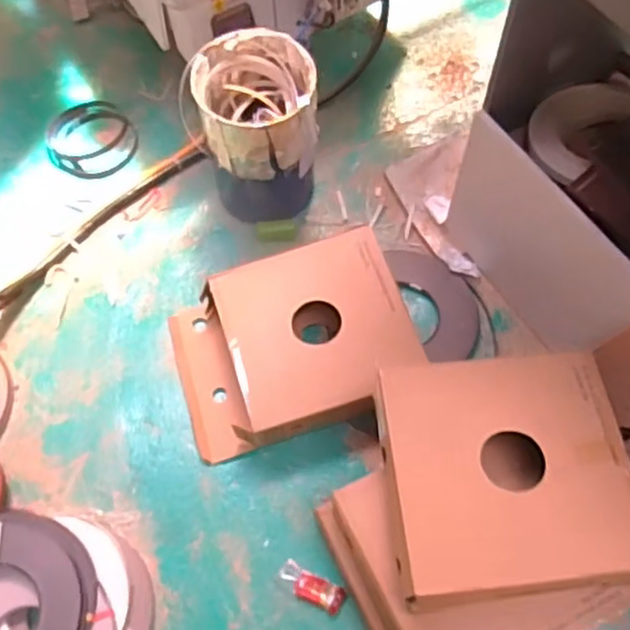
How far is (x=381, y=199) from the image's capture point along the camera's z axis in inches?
72.50

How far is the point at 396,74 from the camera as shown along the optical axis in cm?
204.1

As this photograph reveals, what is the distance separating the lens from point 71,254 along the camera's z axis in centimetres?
175.4

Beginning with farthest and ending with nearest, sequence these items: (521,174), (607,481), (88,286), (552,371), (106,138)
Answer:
(106,138) > (88,286) > (521,174) > (552,371) > (607,481)

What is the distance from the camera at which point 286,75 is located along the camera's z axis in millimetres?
1599

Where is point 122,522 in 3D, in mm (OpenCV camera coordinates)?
(-433, 468, 1462)

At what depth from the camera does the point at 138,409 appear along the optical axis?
1598 millimetres

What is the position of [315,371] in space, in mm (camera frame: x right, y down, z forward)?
(0, 130, 1492)

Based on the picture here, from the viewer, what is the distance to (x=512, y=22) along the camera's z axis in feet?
3.99

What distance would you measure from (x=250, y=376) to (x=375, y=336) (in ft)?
0.98

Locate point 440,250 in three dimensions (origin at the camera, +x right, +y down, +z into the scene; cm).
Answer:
(32.5, -16.4, 172.5)

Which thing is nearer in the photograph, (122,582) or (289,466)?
(122,582)

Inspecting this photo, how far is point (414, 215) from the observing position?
1798 mm

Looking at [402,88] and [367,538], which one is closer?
[367,538]

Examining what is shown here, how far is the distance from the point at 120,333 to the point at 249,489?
537 millimetres

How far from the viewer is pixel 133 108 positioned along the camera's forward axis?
1.98 meters

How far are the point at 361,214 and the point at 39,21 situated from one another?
1.19 m

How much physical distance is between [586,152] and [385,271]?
492mm

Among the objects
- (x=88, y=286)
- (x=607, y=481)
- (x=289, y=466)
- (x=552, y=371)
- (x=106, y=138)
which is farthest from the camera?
(x=106, y=138)

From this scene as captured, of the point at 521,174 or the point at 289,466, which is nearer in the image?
the point at 521,174

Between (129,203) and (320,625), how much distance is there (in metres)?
1.20

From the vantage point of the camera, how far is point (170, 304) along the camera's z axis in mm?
1733

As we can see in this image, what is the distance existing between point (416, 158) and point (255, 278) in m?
0.65
